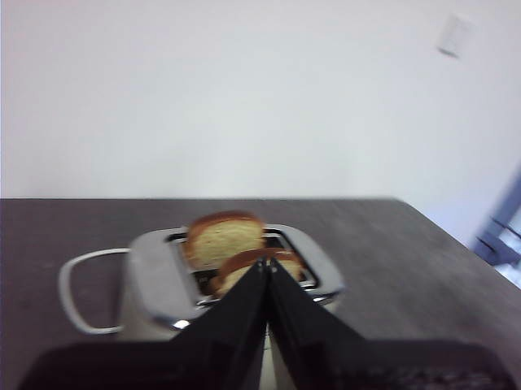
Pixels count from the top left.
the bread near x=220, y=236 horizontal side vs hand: left
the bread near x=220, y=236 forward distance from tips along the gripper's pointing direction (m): 0.287
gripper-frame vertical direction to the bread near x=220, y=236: down
